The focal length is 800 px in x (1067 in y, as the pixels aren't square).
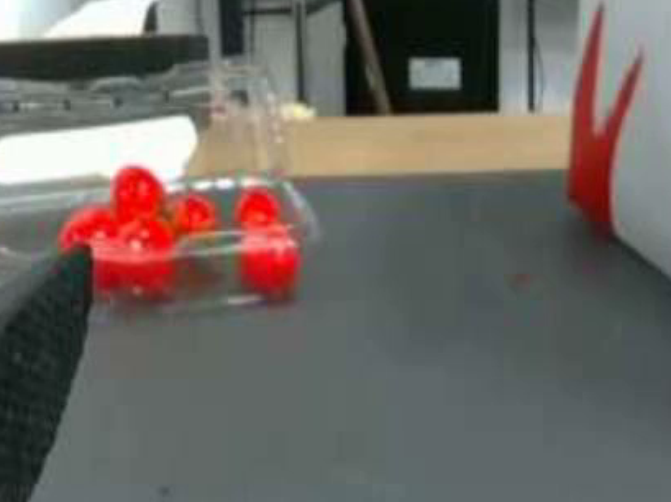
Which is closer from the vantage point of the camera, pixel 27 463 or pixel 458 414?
pixel 27 463

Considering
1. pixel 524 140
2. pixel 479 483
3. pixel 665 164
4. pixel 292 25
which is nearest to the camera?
pixel 479 483

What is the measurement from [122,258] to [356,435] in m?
0.147

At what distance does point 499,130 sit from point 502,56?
2.062m

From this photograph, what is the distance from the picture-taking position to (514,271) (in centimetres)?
41.7

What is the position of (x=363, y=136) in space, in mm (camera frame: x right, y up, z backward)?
(25, 80, -742)

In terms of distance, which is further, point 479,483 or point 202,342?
point 202,342

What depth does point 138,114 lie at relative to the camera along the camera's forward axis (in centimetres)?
51.9

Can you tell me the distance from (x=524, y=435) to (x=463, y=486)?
1.35 inches

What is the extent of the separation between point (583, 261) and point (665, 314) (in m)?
0.069

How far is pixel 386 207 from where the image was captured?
1.727 ft

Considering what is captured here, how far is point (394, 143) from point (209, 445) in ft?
1.476

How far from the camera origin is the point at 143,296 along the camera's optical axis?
0.381 meters

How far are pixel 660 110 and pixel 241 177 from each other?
0.231 m

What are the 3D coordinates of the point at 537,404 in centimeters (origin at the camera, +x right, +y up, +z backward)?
(7.5, -4.3, -29.5)

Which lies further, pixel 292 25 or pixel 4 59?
pixel 292 25

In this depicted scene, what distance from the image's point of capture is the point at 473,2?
266.1 cm

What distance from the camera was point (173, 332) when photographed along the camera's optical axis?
1.210ft

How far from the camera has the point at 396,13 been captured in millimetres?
2724

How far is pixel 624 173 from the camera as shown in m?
0.397

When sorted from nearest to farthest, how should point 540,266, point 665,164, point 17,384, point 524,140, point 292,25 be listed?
point 17,384
point 665,164
point 540,266
point 524,140
point 292,25

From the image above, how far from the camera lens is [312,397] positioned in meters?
0.309

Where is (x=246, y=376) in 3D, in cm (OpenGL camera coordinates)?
(-3.6, -3.8, -32.8)
